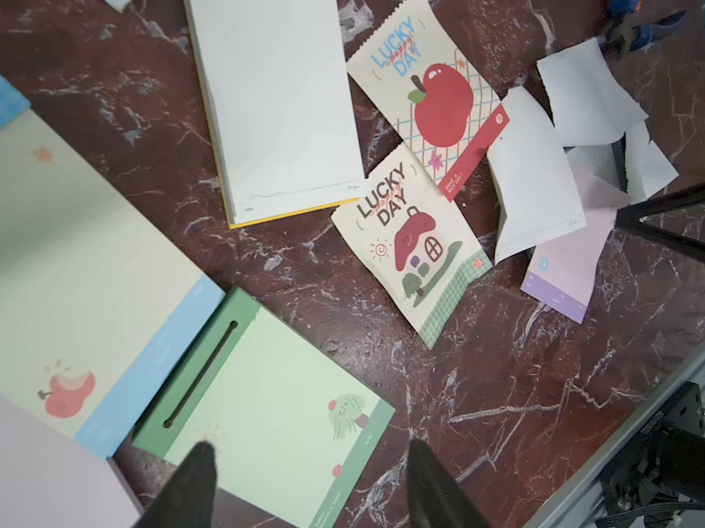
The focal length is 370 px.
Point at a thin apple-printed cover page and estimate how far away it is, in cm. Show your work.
Pixel: (443, 108)
Edge pixels: (383, 23), (485, 154)
Size in pixels = sqrt((485 - 383)**2 + (154 - 23)**2) = 166 px
True size ~ 12.2 cm
Distance from the camera = focal length * true size / size in pixels = 370 * 12.2 / 166 = 27.2 cm
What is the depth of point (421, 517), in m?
0.080
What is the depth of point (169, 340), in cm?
19.2
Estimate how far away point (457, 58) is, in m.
0.284
